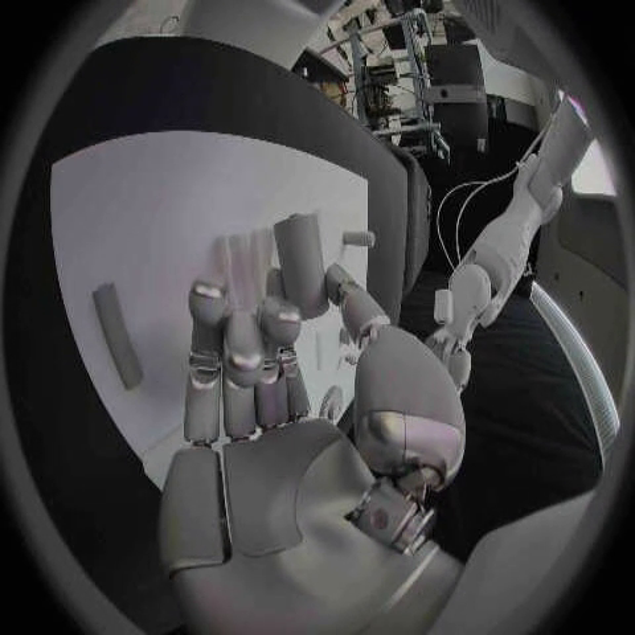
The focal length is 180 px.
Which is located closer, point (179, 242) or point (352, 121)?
point (179, 242)

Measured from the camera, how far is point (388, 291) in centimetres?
47.0

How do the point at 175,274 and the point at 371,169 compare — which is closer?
the point at 175,274

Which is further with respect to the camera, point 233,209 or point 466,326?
point 466,326

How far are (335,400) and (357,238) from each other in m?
0.203

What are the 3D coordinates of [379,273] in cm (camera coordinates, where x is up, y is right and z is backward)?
(7.9, 15.2, -38.6)

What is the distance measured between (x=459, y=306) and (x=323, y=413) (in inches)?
11.21

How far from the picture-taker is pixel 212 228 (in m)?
0.107

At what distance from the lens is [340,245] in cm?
23.0

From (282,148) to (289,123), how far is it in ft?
0.102

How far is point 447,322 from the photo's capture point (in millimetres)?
259

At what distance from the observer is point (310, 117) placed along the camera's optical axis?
15.2 cm

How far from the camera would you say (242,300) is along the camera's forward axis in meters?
0.129

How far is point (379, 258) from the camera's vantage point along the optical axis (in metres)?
0.372

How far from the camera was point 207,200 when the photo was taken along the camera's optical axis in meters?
0.099

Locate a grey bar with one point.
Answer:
(117,335)

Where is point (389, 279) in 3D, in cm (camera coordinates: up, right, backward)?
(8.1, 21.6, -46.7)

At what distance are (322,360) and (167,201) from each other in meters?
0.222
